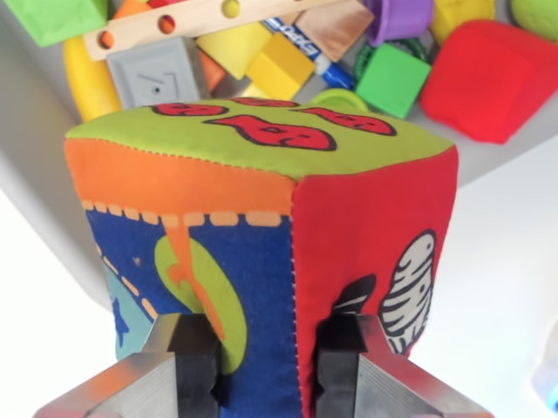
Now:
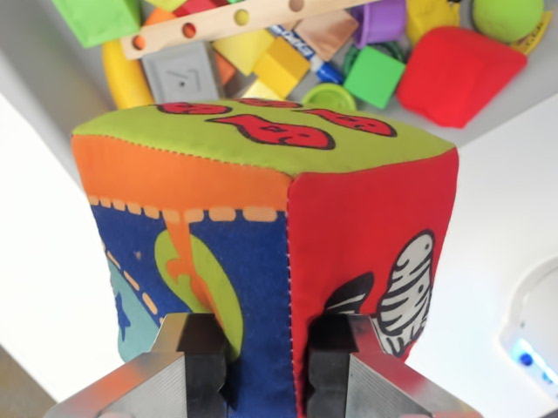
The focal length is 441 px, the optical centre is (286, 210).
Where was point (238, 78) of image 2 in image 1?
[228, 83]
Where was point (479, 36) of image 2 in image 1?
[520, 31]
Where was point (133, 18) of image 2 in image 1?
[99, 10]
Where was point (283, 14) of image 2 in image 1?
[282, 4]
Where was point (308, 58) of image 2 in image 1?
[312, 59]
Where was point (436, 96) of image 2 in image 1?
[470, 104]
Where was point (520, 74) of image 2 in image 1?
out of view
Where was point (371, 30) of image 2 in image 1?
[391, 24]
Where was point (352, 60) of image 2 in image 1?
[366, 61]
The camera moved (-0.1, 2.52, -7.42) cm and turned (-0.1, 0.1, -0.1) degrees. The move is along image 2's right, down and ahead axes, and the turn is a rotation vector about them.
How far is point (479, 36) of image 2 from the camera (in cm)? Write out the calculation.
Match in image 1: (520, 31)
Lens distortion: small
Without the rotation = (520, 31) rotated by (0.1, -0.1, 0.1) degrees = (519, 31)
Shift in x = 519 - 479 = 40 px
Pixels from centre = 519 - 286 = 233 px
Depth = (focal length · move right - pixels from centre · move ahead) / shift = (441 · (-0.1) - 233 · (-7.42)) / 40 = (-44.1 - (-1728.86)) / 40 = 1684.76 / 40 = 42.1 cm
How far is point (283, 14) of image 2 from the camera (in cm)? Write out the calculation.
Match in image 1: (282, 4)
Lens distortion: small
Without the rotation = (282, 4) rotated by (0.1, -0.1, 0.1) degrees = (282, 3)
Shift in y = 3 - 14 = -11 px
Pixels from centre = 3 - 210 = -207 px
Depth = (focal length · move down - pixels from centre · move ahead) / shift = (441 · 2.52 - (-207) · (-7.42)) / (-11) = (1111.32 - 1535.94) / (-11) = -424.62 / (-11) = 38.6 cm
